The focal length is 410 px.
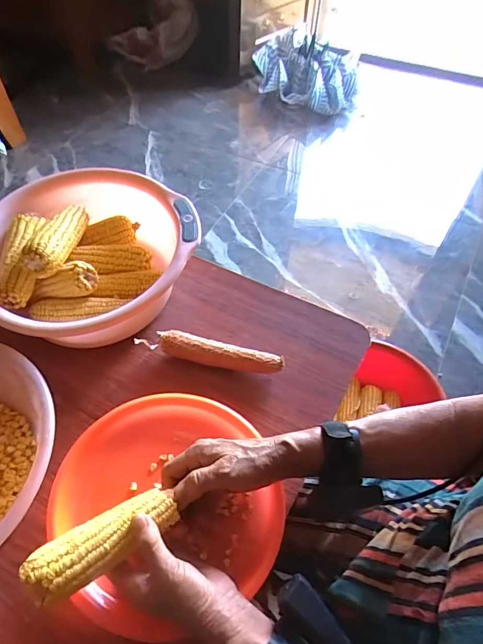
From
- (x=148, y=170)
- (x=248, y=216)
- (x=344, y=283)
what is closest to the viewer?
(x=344, y=283)

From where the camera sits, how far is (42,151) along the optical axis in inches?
72.48

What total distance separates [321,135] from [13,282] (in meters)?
2.251

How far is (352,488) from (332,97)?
2.431 metres

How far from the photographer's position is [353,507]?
0.402 metres

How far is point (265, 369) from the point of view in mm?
511

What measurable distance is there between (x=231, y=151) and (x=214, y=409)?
5.985 ft

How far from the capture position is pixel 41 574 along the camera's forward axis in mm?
302

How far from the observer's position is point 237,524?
1.363 feet

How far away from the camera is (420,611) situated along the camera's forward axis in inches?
13.44

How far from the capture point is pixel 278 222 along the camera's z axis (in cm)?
159.7

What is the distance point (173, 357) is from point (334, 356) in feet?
0.706

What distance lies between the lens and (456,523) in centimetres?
32.4

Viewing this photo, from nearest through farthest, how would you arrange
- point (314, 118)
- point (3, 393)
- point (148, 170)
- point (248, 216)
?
1. point (3, 393)
2. point (248, 216)
3. point (148, 170)
4. point (314, 118)

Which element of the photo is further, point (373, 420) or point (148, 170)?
point (148, 170)

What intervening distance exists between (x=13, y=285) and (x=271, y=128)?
2.200 m

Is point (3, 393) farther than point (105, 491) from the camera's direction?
Yes

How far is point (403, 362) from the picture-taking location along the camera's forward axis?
106.7 centimetres

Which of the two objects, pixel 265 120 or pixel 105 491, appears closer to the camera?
pixel 105 491

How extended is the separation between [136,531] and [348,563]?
261 millimetres

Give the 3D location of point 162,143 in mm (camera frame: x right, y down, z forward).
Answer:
(-387, -859, 2033)

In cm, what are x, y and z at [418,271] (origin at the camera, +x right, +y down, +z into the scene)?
(60.3, -16.9, 145.0)

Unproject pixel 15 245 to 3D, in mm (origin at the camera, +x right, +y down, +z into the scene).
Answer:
(-295, -99, 526)
